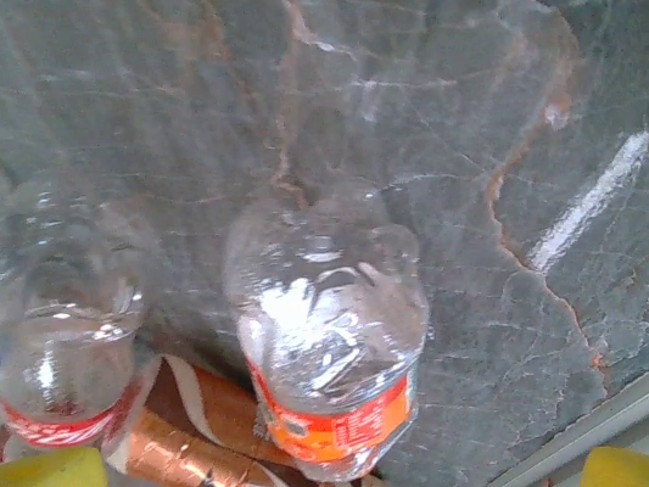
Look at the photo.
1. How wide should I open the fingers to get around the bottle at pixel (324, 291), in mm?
54
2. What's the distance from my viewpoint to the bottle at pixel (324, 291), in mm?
113
